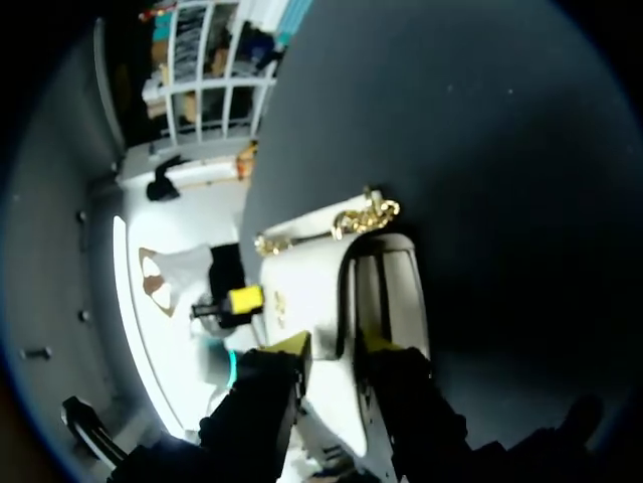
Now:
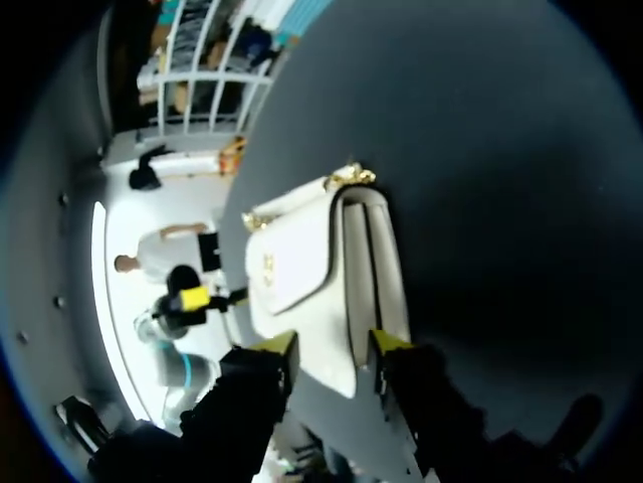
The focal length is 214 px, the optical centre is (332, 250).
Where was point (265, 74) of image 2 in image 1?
[273, 76]
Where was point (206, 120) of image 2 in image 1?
[219, 126]
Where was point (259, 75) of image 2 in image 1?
[267, 78]
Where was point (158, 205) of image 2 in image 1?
[178, 215]
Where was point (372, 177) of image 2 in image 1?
[395, 207]
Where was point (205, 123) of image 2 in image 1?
[218, 130]
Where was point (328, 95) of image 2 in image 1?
[333, 99]
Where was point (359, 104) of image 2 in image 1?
[372, 110]
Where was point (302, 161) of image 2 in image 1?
[313, 179]
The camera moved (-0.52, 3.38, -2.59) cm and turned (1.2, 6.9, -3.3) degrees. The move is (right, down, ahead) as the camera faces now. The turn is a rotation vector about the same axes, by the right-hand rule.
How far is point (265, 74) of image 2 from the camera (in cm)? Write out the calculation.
Match in image 1: (273, 76)
Lens distortion: too large to triangulate
Depth by eye ≈ 208.1 cm
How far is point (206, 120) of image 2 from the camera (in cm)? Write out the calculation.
Match in image 1: (219, 126)
Lens distortion: too large to triangulate
Depth by eye ≈ 281.8 cm
